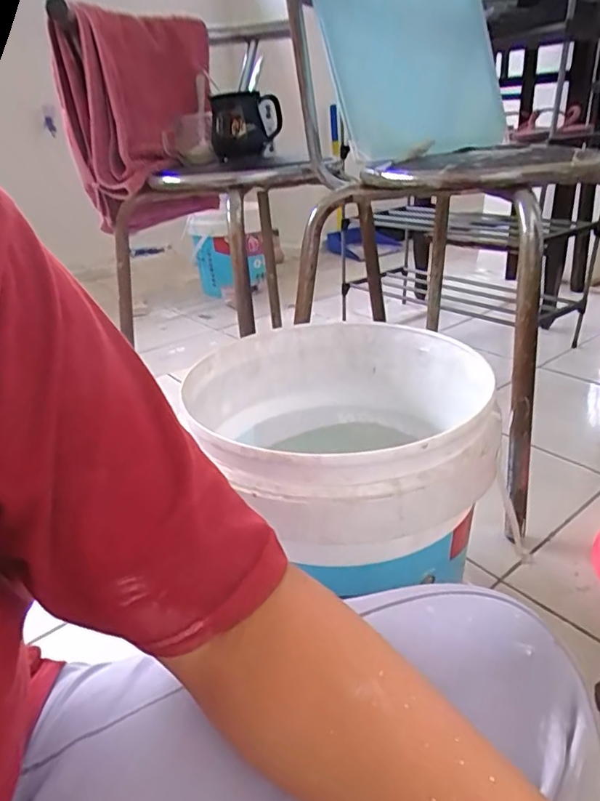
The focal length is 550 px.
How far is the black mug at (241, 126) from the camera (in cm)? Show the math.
Opposite edges: (211, 125), (282, 125)
Actual size ≈ 12.0 cm
Apparent size = 282 − 211 = 71 px
Distance = focal length × actual size ÷ apparent size = 550 × 12.0 ÷ 71 = 93.0 cm
